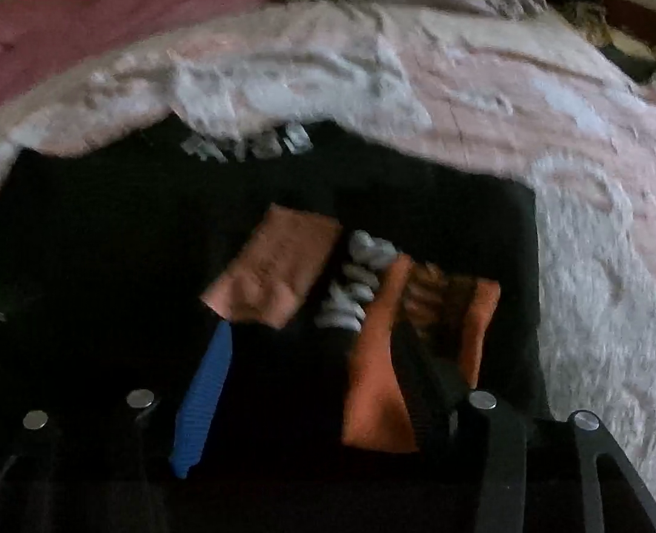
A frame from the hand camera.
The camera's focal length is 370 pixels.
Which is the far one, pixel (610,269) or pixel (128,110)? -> pixel (128,110)
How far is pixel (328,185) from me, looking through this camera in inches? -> 8.5
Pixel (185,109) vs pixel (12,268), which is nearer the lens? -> pixel (12,268)
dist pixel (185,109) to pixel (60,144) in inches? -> 5.8
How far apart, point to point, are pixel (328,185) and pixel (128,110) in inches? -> 10.9
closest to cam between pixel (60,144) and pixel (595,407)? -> pixel (595,407)
